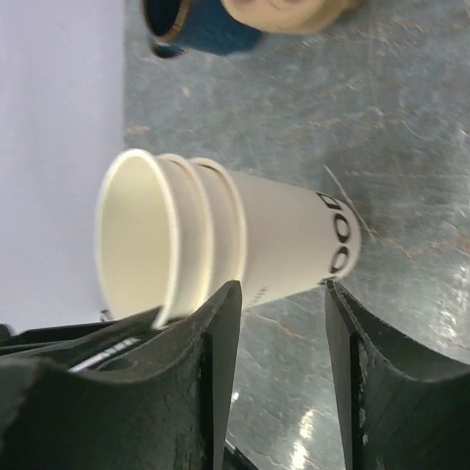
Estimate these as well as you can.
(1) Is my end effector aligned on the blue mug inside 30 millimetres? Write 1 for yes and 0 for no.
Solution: 0
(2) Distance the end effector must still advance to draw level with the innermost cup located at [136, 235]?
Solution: 57 millimetres
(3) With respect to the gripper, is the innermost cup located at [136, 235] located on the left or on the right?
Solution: left
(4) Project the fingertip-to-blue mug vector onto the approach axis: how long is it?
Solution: 206 millimetres
